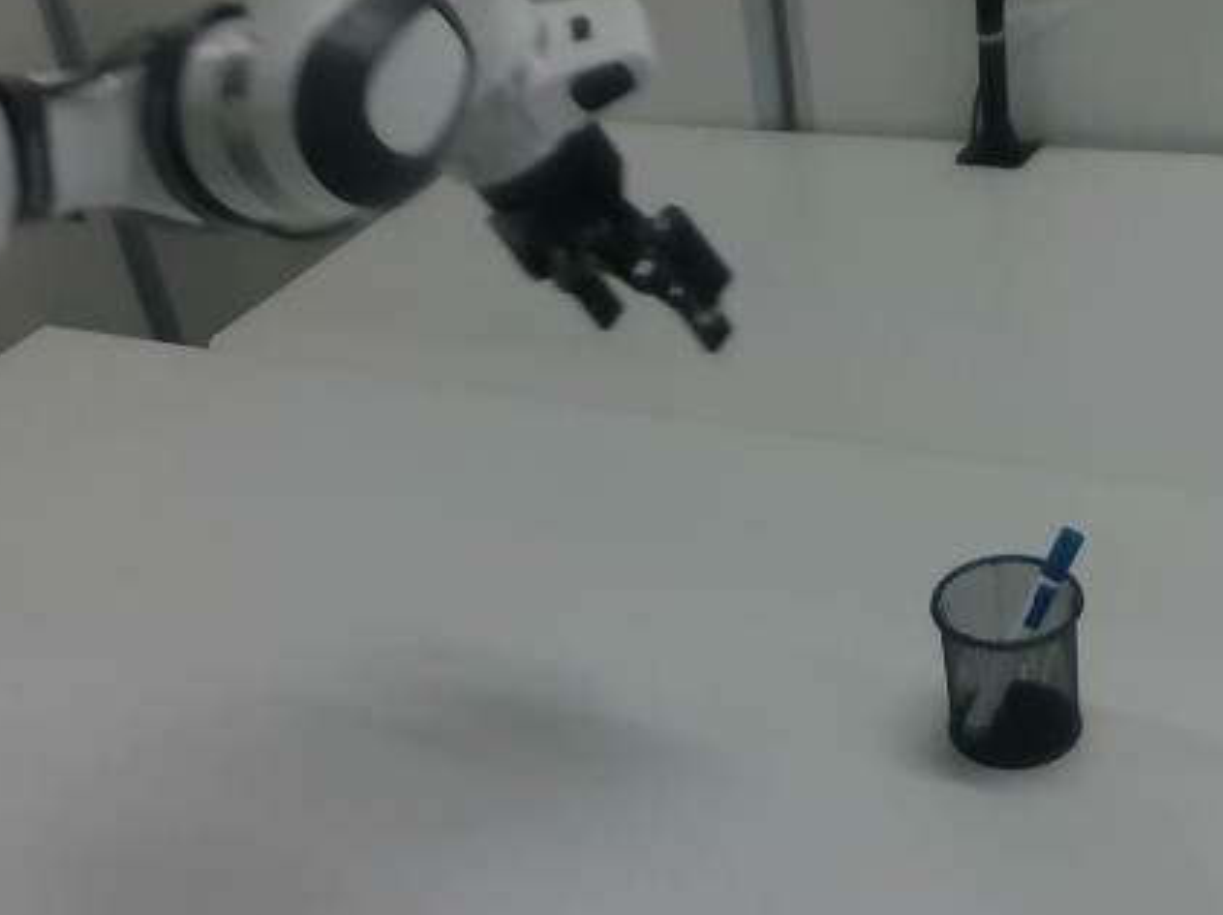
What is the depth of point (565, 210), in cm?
92.5
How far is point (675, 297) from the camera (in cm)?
97.3
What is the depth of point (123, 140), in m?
0.812
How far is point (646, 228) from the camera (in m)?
0.940
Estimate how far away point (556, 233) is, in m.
0.935
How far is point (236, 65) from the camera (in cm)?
77.9
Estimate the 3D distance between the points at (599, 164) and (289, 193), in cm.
19.2
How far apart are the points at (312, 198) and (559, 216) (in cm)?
16.7
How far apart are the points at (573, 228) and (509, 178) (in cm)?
4.2
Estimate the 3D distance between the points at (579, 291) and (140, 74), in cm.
30.3
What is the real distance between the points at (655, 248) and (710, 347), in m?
0.092
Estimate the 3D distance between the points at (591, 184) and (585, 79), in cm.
6.7
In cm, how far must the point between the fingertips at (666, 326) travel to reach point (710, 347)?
5.0
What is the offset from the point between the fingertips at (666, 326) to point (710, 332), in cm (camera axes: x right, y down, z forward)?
2.7, 0.8, -4.6
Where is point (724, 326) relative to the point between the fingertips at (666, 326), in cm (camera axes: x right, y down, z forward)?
3.5, 0.5, -4.2
